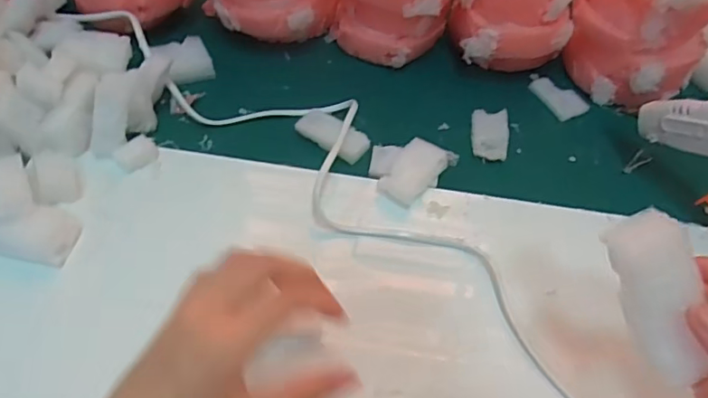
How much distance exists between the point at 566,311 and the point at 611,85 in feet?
0.747

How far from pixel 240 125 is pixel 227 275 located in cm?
22.7

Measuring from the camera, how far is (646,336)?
24.1 centimetres

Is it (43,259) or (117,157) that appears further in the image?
(117,157)

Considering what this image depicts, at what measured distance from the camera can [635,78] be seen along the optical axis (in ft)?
1.496

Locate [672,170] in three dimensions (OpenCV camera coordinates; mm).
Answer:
(255, -23, 441)

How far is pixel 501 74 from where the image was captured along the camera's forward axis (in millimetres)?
501

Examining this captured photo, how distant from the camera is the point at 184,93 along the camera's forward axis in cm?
44.2

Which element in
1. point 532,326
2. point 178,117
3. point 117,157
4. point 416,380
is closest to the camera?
point 416,380

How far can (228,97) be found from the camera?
45.3 cm

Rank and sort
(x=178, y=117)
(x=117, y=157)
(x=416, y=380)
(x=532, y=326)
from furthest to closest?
(x=178, y=117) → (x=117, y=157) → (x=532, y=326) → (x=416, y=380)

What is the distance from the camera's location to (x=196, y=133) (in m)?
0.424

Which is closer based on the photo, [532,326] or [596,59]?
[532,326]

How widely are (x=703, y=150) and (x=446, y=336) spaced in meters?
0.224

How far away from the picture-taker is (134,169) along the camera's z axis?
1.282 feet

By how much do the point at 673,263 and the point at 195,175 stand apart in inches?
12.24

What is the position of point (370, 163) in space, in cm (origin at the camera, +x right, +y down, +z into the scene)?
(1.2, -2.8, 41.7)

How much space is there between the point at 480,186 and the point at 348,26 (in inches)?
7.51

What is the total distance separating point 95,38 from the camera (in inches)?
16.57

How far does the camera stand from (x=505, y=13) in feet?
1.480

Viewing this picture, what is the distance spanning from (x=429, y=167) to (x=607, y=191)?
0.483 feet

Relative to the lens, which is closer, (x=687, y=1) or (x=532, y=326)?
(x=532, y=326)

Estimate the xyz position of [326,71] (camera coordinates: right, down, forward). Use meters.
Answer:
(-0.025, -0.115, 0.484)
